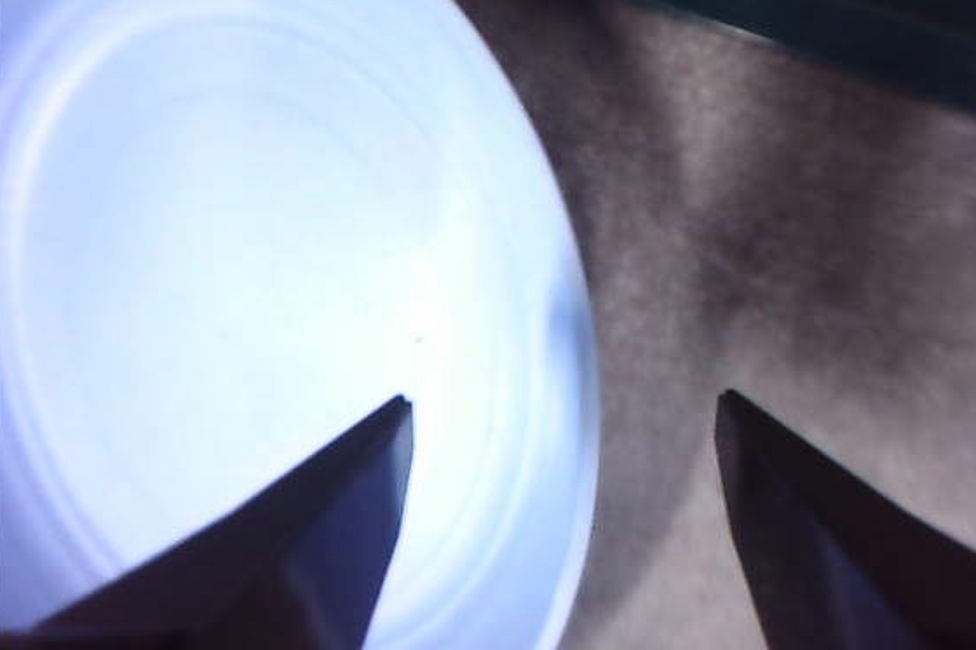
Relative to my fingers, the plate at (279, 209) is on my left.
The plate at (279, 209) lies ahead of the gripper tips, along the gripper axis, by 6.3 centimetres.
